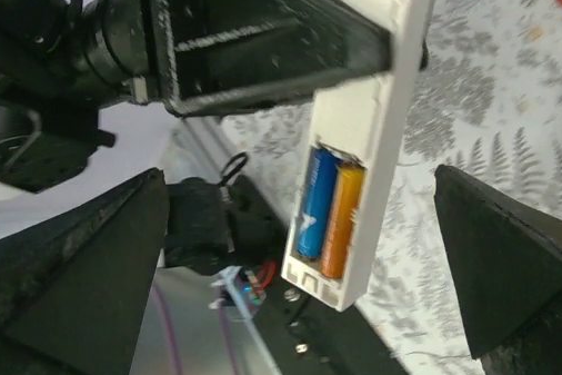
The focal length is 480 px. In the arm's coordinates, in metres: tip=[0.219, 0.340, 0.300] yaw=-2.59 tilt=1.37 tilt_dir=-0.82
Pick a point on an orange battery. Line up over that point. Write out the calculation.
Orange battery: at (349, 185)
Spot straight below the gripper: (363, 196)
Offset right in the picture: about -0.003 m
Offset up in the picture: about 0.004 m
Picture right, in the arm's axes = (cos(yaw), sin(yaw)) = (cos(-2.59), sin(-2.59)) = (-0.852, -0.524)
Picture up, in the arm's axes = (-sin(yaw), cos(yaw)) = (0.524, -0.852)
Move = offset right * picture right + offset up * picture up = -0.003 * (-0.852, -0.524) + 0.004 * (0.524, -0.852) = (0.005, -0.002) m
Goal = tip + move = (0.219, 0.340) + (0.005, -0.002) = (0.224, 0.338) m
Distance to move = sqrt(0.005^2 + (-0.002)^2) = 0.005 m
Already lined up (within 0.02 m)? 0.005 < 0.02, so yes
